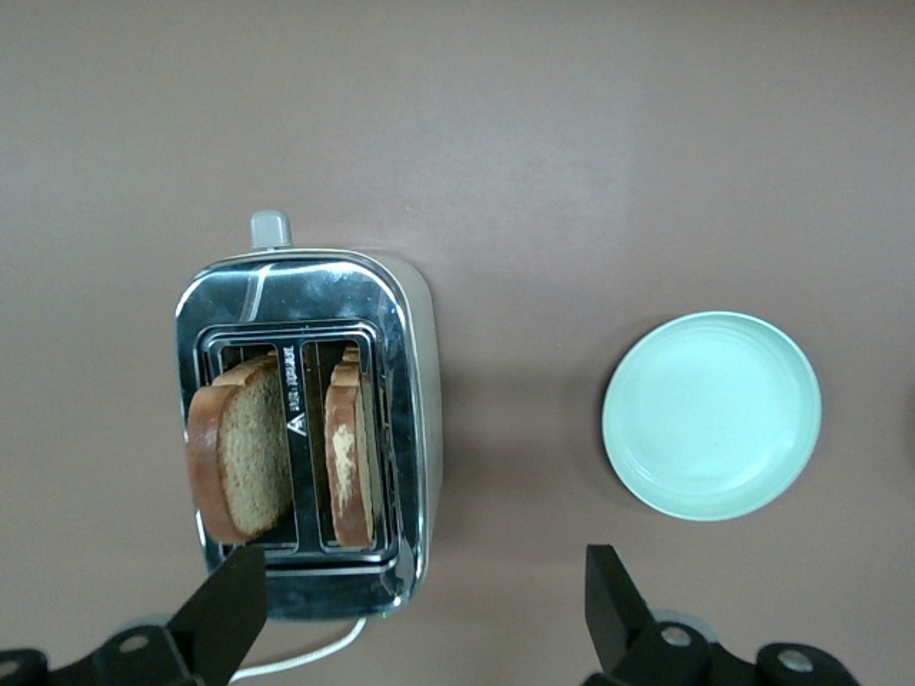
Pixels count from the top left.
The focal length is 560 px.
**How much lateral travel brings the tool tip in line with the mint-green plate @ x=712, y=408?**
9.7 inches to the right.

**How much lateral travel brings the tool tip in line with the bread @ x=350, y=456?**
2.0 inches to the left.

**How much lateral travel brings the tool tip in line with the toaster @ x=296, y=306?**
3.6 inches to the left.

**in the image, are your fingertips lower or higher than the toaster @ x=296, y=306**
Lower.

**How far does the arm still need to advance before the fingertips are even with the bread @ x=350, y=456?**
5.6 inches.

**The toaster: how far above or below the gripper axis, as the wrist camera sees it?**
2.9 inches up.

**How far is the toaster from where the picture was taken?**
13.2 inches.

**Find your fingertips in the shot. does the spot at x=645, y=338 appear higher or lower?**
Higher.

